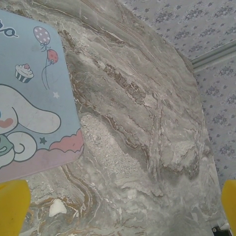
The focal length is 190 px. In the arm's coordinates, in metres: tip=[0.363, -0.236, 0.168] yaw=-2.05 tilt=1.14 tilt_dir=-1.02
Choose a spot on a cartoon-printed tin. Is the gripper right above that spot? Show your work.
Cartoon-printed tin: pixel (12, 98)
Where the gripper would land: (7, 199)
Gap right in the image ≈ -0.040 m (as if seen from straight overhead; perspective puts the point's pixel right of the landing spot)
Gap up in the image ≈ 0.064 m
Image right, in the arm's axes = (cos(yaw), sin(yaw)) = (cos(-2.05), sin(-2.05)) = (-0.461, -0.887)
Image up, in the arm's axes = (-sin(yaw), cos(yaw)) = (0.887, -0.461)
Move = gap right × image right + gap up × image up = -0.040 × (-0.461, -0.887) + 0.064 × (0.887, -0.461) = (0.075, 0.006) m
New position = tip + move = (0.363, -0.236) + (0.075, 0.006) = (0.438, -0.230) m
Distance to move = √(0.075² + 0.006²) = 0.075 m
Lined up (within 0.02 m)? 0.075 ≥ 0.02, so no
